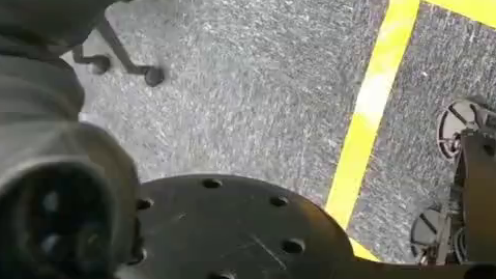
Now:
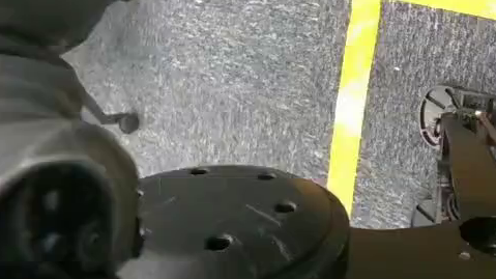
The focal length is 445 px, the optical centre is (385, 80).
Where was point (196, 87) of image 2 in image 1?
[223, 54]
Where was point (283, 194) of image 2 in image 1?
[292, 229]
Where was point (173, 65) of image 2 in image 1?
[204, 28]
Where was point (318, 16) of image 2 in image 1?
[354, 6]
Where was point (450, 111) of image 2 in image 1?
[472, 128]
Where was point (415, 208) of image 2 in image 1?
[419, 216]
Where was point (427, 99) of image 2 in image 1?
[449, 110]
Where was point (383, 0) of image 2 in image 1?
[422, 2]
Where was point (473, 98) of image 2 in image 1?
out of view
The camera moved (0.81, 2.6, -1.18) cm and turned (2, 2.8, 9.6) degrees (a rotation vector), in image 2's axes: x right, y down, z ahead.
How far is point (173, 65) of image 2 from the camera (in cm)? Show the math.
Match in image 1: (204, 28)
Lens distortion: small
Corrected for the turn = (204, 28) rotated by (-2, -2.8, -9.6) degrees = (174, 76)
Shift in y = 76 - 65 = 11 px
Pixels from centre = 76 - 80 = -4 px
Depth = (focal length * move down - pixels from centre * move ahead) / shift = (445 * 2.6 - (-4) * (-1.18)) / 11 = (1157 - 4.72) / 11 = 1152.28 / 11 = 104.8 cm
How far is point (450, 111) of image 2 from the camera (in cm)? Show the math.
Match in image 1: (472, 128)
Lens distortion: small
Corrected for the turn = (472, 128) rotated by (-2, -2.8, -9.6) degrees = (458, 130)
Shift in y = 130 - 111 = 19 px
Pixels from centre = 130 - 80 = 50 px
Depth = (focal length * move down - pixels from centre * move ahead) / shift = (445 * 2.6 - 50 * (-1.18)) / 19 = (1157 - (-59)) / 19 = 1216 / 19 = 64.0 cm
